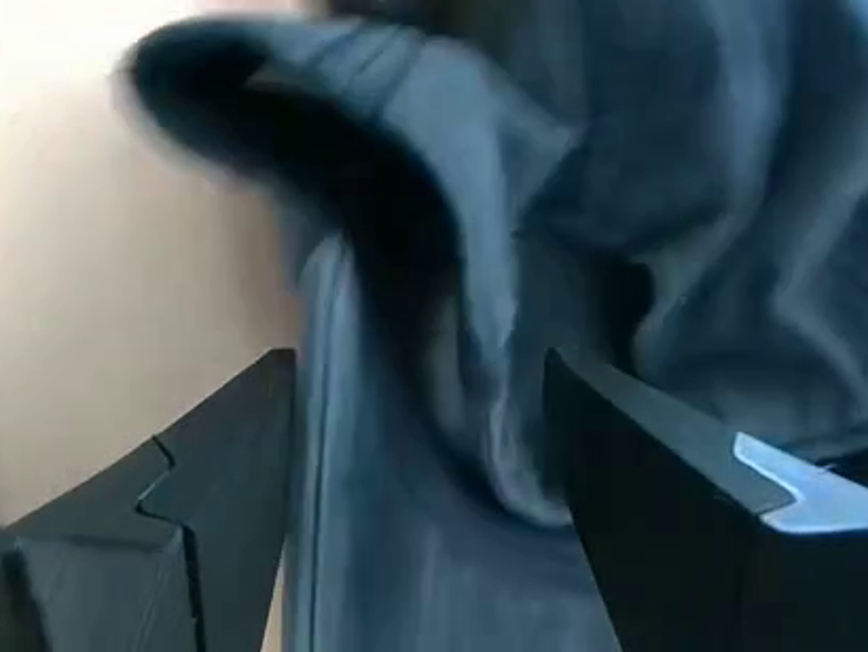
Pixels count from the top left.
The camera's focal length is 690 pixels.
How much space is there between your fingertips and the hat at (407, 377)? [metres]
~0.019m
